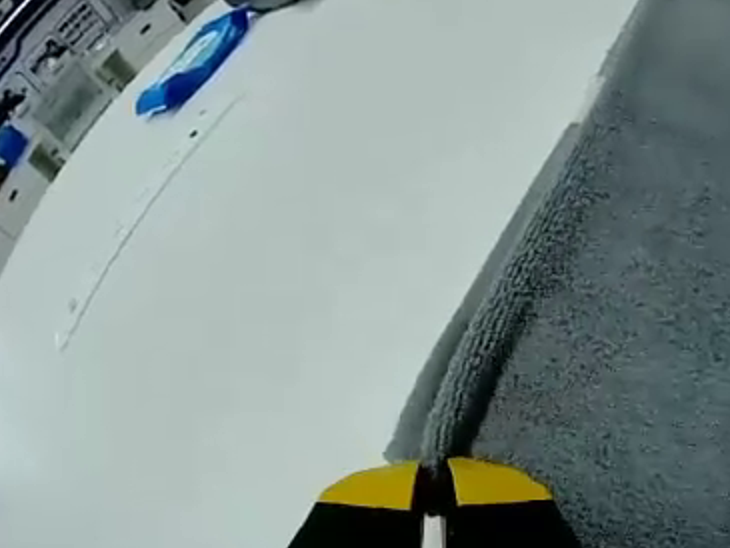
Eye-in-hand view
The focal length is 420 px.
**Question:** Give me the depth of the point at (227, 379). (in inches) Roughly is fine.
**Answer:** ~8in

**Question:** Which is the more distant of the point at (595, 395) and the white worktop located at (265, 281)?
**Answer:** the white worktop located at (265, 281)

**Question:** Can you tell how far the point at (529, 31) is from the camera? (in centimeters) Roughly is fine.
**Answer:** ~22cm

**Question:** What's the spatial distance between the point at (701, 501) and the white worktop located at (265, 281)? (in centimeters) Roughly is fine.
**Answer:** ~20cm

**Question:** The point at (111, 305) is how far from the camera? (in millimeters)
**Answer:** ~295mm

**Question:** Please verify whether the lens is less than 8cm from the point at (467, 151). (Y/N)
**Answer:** N

